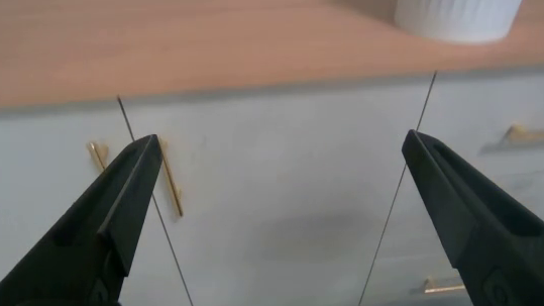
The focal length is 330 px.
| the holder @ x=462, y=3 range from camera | 15in |
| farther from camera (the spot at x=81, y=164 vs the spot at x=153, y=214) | The spot at x=153, y=214 |
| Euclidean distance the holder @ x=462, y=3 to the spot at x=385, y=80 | 5in |
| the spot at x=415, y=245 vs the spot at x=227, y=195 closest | The spot at x=227, y=195 |
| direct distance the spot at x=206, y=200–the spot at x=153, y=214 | 3in |
